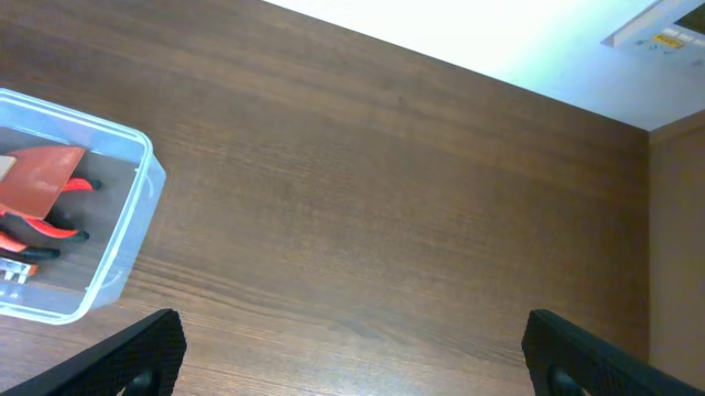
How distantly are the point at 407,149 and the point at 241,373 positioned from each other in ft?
1.177

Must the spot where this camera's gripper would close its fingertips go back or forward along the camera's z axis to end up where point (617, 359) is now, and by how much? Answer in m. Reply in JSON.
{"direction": "back", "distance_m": 0.029}

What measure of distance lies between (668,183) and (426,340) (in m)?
0.480

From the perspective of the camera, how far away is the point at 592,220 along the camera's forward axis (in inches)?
21.97

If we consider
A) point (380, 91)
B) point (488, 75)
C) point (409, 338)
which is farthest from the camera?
point (488, 75)

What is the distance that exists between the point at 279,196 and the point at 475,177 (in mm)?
287

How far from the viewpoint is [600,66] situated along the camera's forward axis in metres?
0.508

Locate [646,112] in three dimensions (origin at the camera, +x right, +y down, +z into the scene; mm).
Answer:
(488, -139, 582)

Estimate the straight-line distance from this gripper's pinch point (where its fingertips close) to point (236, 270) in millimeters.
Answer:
367

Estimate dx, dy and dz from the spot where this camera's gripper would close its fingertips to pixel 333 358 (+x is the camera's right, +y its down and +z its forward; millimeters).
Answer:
(-19, 161, 338)

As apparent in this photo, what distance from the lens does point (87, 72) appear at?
1.468 ft

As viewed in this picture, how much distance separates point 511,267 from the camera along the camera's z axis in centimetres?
51.0

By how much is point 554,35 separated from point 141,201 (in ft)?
1.796

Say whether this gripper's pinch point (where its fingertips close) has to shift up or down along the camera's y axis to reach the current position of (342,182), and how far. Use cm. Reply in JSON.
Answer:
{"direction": "up", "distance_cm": 5.5}

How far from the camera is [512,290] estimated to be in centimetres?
50.2

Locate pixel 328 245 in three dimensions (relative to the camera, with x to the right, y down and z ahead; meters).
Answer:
(-0.026, 0.063, 0.462)

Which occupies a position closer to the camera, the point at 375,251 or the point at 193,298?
the point at 193,298

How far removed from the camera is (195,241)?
1.410 ft

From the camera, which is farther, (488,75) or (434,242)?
(488,75)

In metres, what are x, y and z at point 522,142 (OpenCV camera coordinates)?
(0.274, -0.086, 0.563)

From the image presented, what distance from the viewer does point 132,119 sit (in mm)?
446

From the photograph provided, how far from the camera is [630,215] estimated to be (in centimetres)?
57.7

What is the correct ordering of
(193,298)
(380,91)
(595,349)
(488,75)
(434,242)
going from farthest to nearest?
1. (488,75)
2. (380,91)
3. (434,242)
4. (193,298)
5. (595,349)

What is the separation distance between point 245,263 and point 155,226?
114mm

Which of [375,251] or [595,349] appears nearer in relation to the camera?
[595,349]

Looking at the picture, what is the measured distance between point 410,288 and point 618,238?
362mm

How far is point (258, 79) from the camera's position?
0.493m
